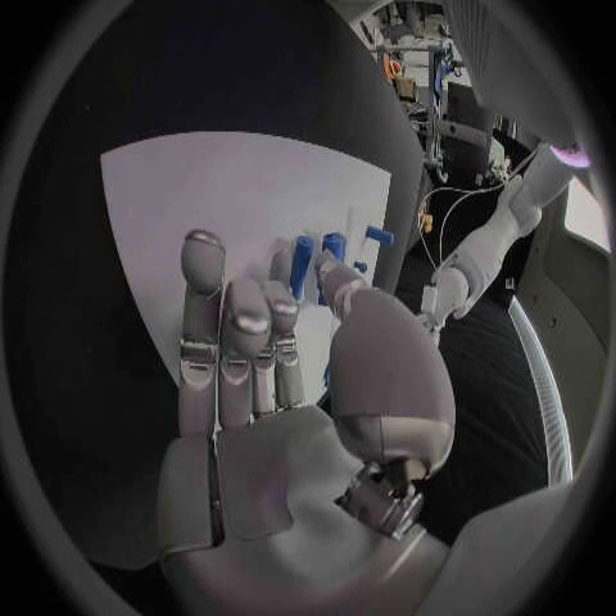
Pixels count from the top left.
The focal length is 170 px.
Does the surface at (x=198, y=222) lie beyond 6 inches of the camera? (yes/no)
no
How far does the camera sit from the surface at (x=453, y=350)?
It's about 43.8 inches away.
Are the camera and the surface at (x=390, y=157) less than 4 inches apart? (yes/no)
no
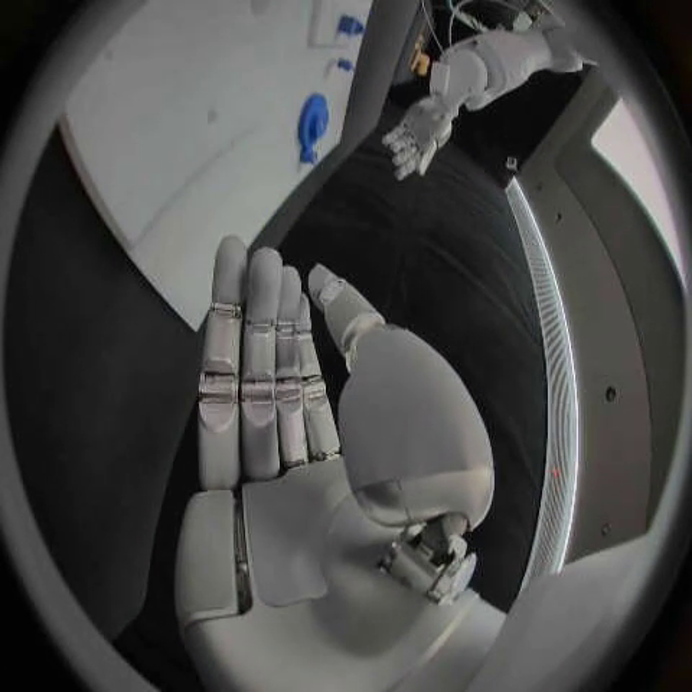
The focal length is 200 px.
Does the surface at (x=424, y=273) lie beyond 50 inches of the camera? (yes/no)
no
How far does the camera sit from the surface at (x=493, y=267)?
It's about 43.7 inches away.
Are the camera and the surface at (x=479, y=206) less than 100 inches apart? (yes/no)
yes
